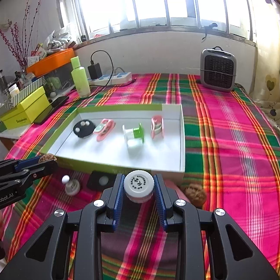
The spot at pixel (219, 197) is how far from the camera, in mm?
137 millimeters
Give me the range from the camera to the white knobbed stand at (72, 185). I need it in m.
0.163 meters
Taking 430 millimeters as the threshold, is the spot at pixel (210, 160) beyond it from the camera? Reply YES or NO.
NO
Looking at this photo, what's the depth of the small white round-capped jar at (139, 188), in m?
0.105 meters
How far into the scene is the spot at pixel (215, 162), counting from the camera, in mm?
176 millimeters
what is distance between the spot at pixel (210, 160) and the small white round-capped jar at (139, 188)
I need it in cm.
13.2 centimeters
